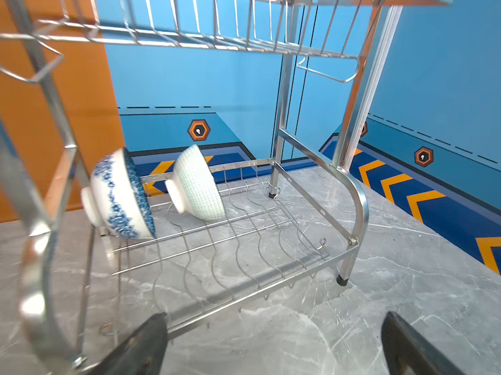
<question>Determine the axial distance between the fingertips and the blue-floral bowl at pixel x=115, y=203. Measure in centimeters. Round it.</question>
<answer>16 centimeters forward.</answer>
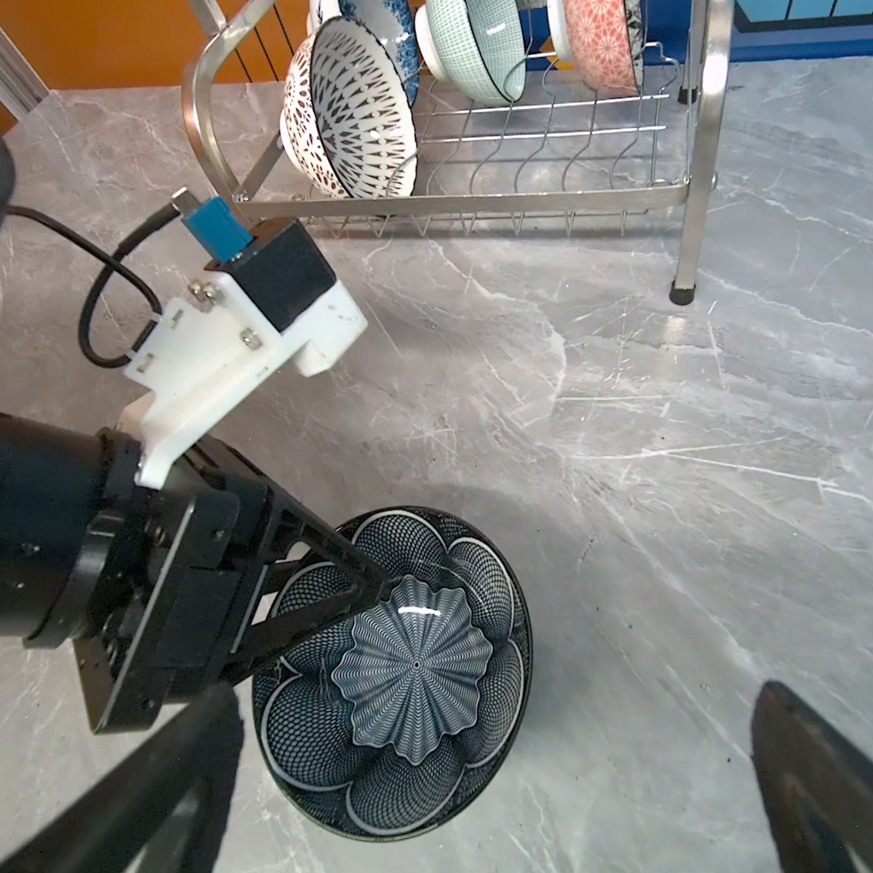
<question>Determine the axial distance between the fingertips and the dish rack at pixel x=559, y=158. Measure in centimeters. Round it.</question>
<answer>43 centimeters forward.</answer>
